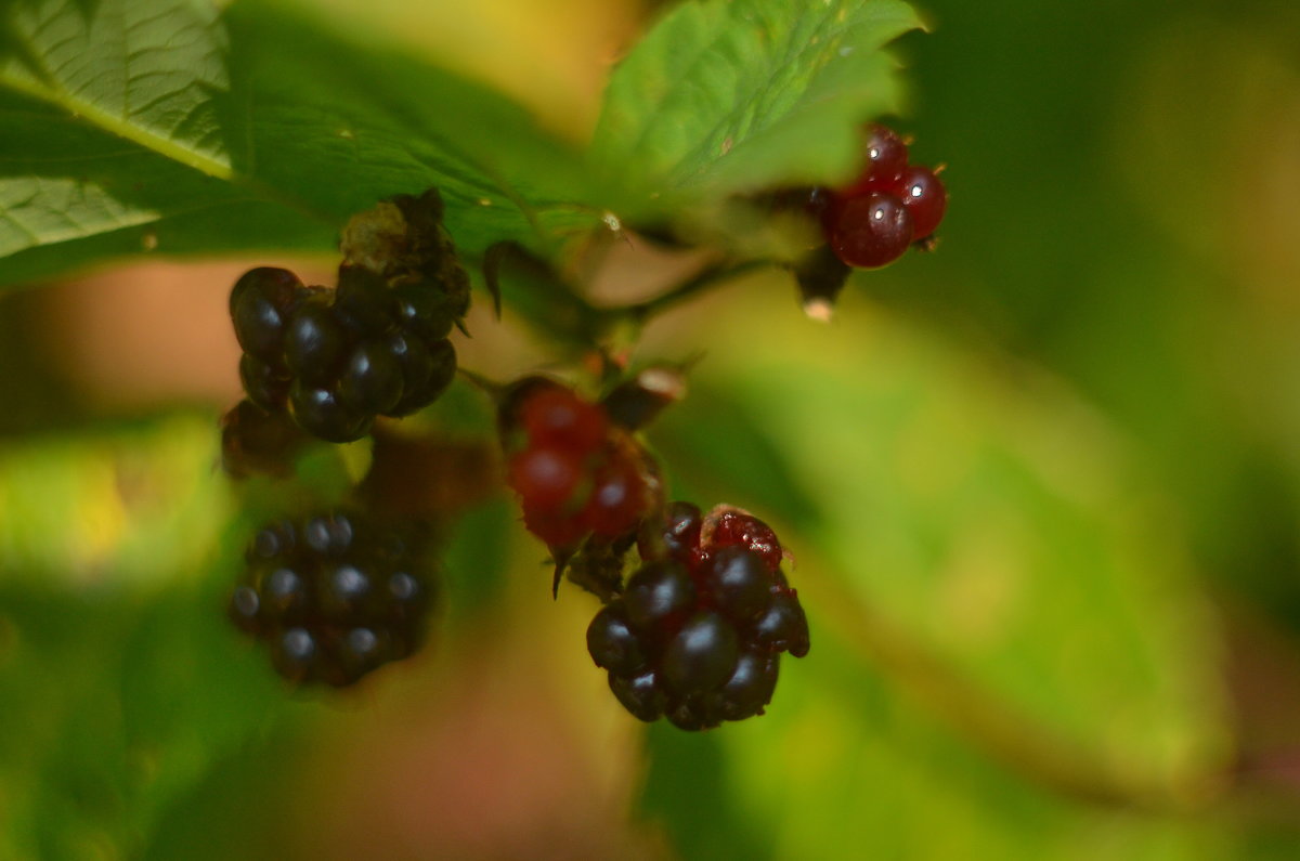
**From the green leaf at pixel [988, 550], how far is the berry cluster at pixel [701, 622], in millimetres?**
roughly 72 mm

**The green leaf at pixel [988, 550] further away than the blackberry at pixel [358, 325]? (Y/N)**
Y

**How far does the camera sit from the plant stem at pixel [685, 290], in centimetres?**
roughly 11.3 cm

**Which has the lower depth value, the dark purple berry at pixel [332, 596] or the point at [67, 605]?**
the dark purple berry at pixel [332, 596]

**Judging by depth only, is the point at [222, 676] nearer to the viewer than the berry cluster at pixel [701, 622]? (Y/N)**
N

